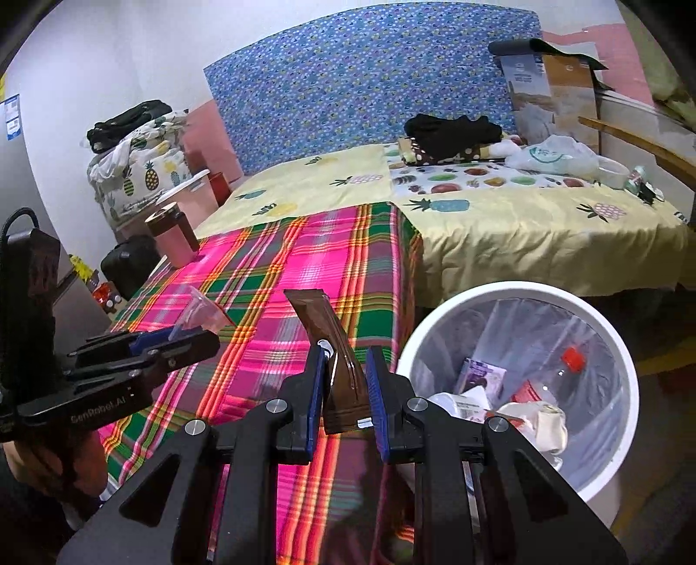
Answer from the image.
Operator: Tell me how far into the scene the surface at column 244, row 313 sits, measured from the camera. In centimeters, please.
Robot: Approximately 34.1 centimeters.
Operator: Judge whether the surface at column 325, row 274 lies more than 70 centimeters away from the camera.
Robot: No.
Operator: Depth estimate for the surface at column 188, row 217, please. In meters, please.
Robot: Approximately 1.070 meters.
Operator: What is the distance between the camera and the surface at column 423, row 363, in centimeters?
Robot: Approximately 23.8 centimeters.
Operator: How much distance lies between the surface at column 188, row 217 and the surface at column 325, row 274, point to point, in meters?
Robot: Approximately 1.031 meters.
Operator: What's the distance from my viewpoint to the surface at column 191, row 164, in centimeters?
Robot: Approximately 146.5 centimeters.
